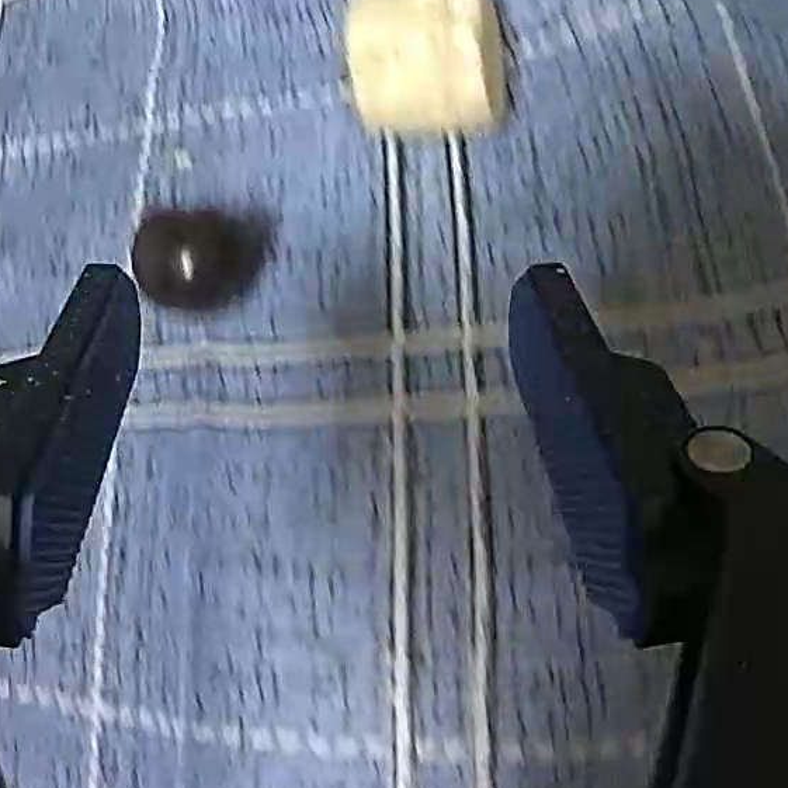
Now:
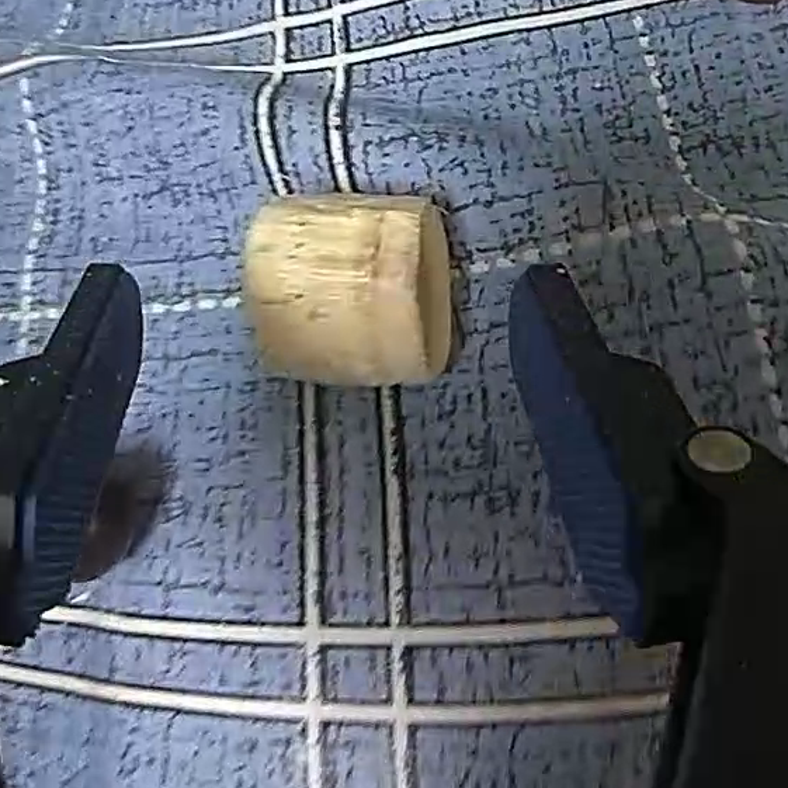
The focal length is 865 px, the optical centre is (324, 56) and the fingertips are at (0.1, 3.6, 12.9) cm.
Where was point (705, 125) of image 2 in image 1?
out of view
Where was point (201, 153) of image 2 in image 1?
out of view
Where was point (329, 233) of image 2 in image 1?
[408, 9]
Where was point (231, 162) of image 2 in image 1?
out of view
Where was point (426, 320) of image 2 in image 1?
[486, 67]
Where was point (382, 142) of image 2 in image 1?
out of view
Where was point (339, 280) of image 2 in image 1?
[420, 36]
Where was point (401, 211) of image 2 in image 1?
out of view
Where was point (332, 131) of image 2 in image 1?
out of view
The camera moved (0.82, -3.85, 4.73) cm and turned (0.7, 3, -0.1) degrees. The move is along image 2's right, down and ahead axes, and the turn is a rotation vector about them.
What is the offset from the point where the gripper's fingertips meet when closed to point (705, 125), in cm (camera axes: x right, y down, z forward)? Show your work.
In image 1: out of view, so can't triangulate
Estimated depth ≈ 16.6 cm
Right of the camera ≈ 7.9 cm
Down from the camera ≈ 1.4 cm
Offset = (right, down, depth) - fingertips = (7.9, 1.4, 16.6) - (0.1, 3.6, 12.9) = (7.8, -2.2, 3.7) cm
Between the fingers? no
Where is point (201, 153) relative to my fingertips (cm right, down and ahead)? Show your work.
In image 1: out of view, so can't triangulate
Estimated depth ≈ 18.9 cm
Right of the camera = (x - centre x) × depth / focal length = (201 - 324) × 18.9 / 865 = -2.7 cm
Down from the camera = (y - centre y) × depth / focal length = (153 - 56) × 18.9 / 865 = 2.1 cm
Offset = (right, down, depth) - fingertips = (-2.7, 2.1, 18.9) - (0.1, 3.6, 12.9) = (-2.8, -1.5, 6.0) cm
Between the fingers? no
